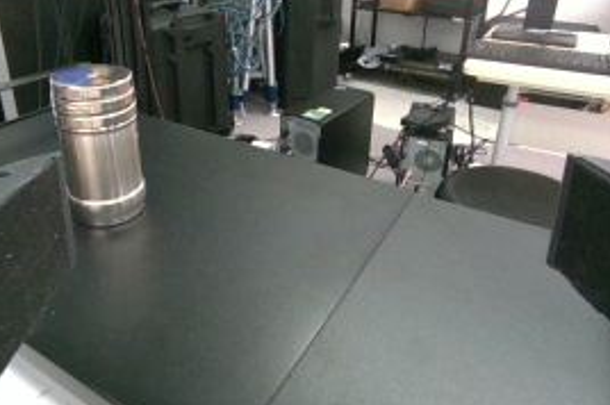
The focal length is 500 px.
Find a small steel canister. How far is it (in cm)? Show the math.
Pixel: (92, 89)
Edge pixels: (62, 150), (138, 137)
Span in pixels = √((138 − 62)² + (150 − 137)²) = 77 px
Physical span ≈ 3.8 cm
Distance = focal length × physical span ÷ span in pixels = 500 × 3.8 ÷ 77 = 24.7 cm
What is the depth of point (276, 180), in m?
0.315
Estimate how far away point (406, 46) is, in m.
3.115
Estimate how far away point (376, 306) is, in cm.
21.4
